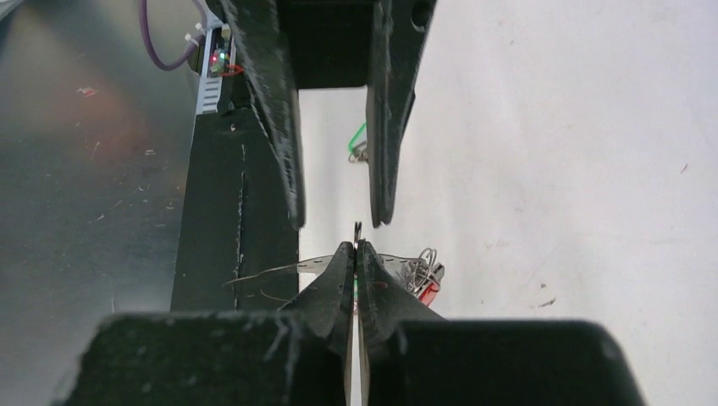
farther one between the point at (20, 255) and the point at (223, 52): point at (223, 52)
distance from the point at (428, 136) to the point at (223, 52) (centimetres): 30.0
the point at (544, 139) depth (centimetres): 40.5
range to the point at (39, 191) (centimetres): 42.0
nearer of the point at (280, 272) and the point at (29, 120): point at (280, 272)
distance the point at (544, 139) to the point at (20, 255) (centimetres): 58.6
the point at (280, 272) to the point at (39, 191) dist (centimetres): 30.9
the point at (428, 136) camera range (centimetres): 41.4
